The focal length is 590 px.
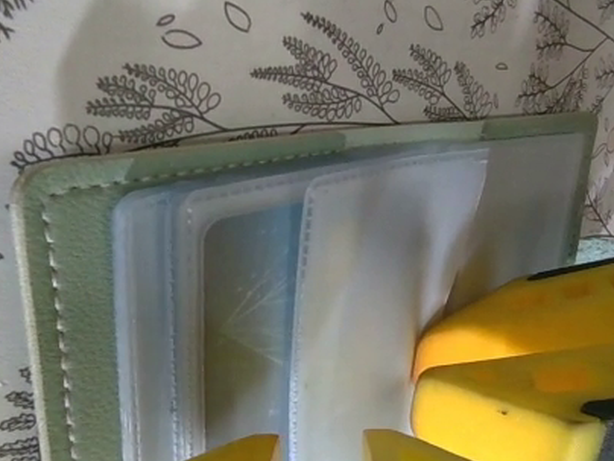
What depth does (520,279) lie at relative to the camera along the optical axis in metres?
0.15

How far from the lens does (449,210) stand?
0.437 ft

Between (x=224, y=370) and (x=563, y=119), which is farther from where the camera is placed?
(x=563, y=119)

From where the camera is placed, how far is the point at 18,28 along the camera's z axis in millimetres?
72

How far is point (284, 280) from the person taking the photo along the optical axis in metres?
0.10

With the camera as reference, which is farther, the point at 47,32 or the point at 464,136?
the point at 464,136

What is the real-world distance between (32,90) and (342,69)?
54mm

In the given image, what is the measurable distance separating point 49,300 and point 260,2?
55 mm

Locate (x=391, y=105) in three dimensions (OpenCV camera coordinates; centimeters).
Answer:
(1.7, -2.5, 11.9)

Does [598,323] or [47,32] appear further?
[598,323]

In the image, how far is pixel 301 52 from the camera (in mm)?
101

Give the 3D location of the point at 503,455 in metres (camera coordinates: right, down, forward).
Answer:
(0.035, 0.040, 0.102)

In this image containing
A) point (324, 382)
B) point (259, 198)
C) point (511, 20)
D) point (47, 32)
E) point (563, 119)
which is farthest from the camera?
point (563, 119)

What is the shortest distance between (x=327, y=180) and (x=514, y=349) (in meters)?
0.06

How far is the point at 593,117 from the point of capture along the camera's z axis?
0.18m

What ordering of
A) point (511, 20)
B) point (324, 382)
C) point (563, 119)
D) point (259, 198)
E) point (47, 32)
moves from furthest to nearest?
point (563, 119) > point (511, 20) > point (324, 382) > point (259, 198) > point (47, 32)

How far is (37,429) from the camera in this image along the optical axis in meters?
0.09

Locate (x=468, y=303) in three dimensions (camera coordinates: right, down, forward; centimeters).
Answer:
(4.2, 1.9, 15.2)

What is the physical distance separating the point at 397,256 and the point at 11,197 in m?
0.07

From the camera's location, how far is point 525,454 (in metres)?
0.10

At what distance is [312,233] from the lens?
104 millimetres

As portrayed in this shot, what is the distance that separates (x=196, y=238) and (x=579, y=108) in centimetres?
13.2

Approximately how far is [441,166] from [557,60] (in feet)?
0.19
